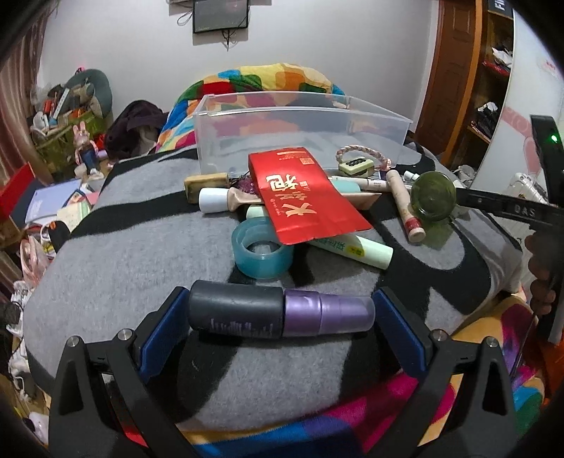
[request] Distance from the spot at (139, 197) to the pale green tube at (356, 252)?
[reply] around 20.8 centimetres
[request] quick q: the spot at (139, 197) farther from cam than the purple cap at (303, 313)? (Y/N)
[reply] Y
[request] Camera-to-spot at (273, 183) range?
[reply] around 16.0 centimetres
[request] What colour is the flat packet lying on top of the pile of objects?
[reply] The flat packet is red.
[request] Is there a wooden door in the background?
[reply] Yes, there is a brown wooden door at the back right.
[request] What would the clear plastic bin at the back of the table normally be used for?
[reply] Storing or holding things
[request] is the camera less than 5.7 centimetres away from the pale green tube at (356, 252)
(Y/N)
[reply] N
